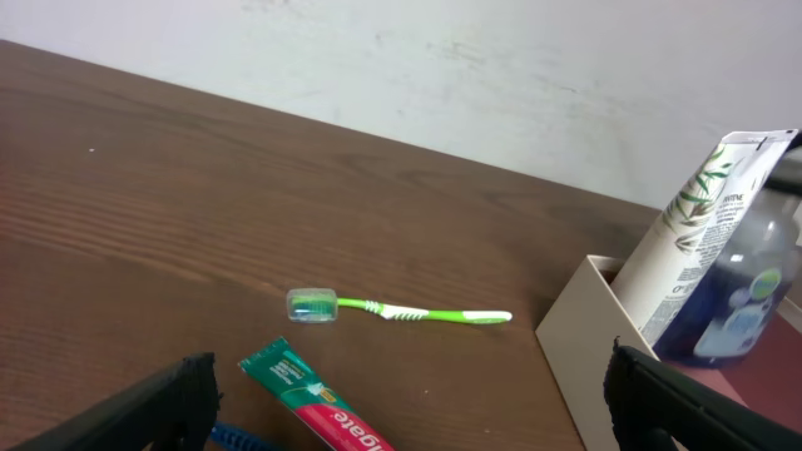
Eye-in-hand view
[request] What is the distance between the camera and the red-green toothpaste tube at <273, 365>?
[reply] 25.8 cm
[request] Find the left/right offset of the green toothbrush at <313, 302> relative to the tips of the gripper.
[reply] Left 6.8 cm
[request] How far is the red-green toothpaste tube at <273, 365> displaced sideways from the gripper fingers?
[reply] Left 8.3 cm
[request] If I'm looking through this camera, how far away is the green toothbrush at <313, 302>?
[reply] 30.7 cm
